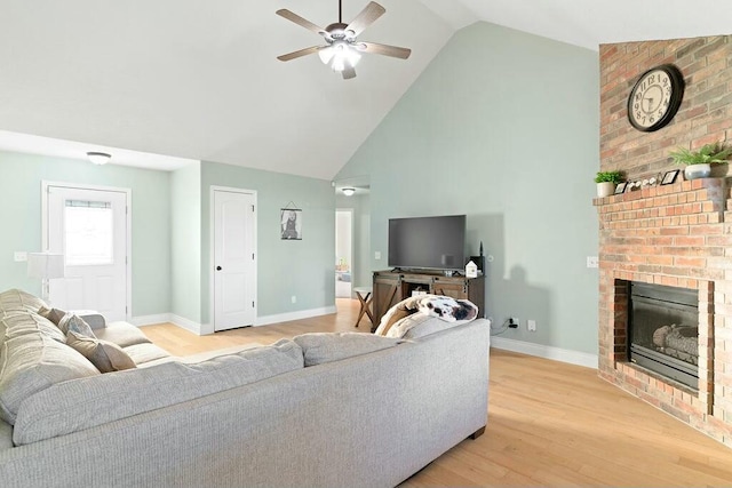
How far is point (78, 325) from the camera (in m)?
2.21
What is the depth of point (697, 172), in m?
2.66
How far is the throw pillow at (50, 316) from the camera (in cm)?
248.4
